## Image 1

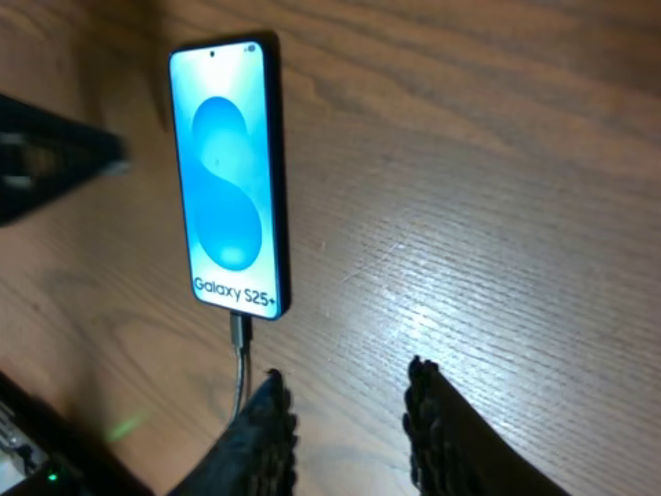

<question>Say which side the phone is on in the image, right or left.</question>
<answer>left</answer>
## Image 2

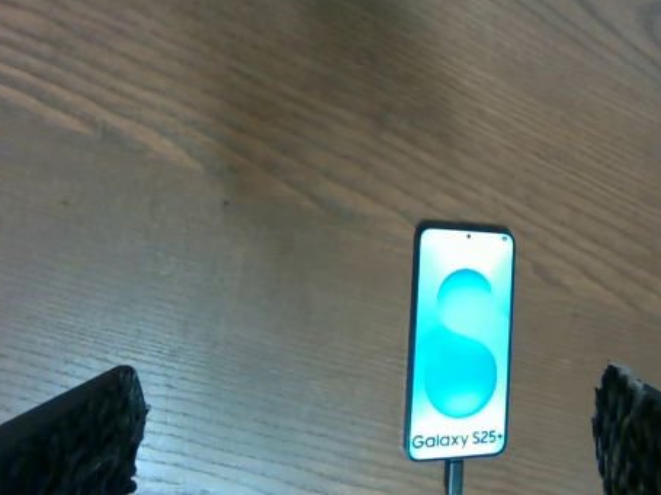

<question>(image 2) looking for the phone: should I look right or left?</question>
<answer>right</answer>
